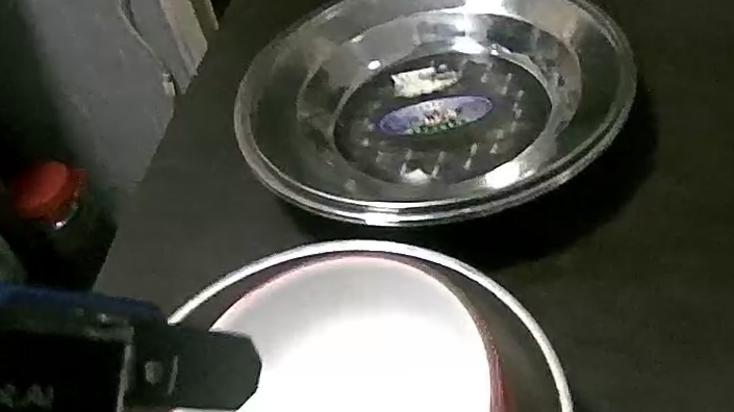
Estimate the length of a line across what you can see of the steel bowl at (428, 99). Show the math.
Actual size ≈ 16.5 cm
Edges: (235, 131), (633, 65)
Apparent size = sqrt((633 - 235)^2 + (131 - 65)^2) = 403 px
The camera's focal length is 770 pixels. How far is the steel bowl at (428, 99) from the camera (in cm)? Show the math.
Depth = focal length * actual size / apparent size = 770 * 16.5 / 403 = 31.5 cm
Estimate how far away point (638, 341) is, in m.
0.256
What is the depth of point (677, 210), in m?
0.291
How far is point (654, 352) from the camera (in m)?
0.253
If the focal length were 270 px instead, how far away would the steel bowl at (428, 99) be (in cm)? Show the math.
Depth = focal length * actual size / apparent size = 270 * 16.5 / 403 = 11.1 cm
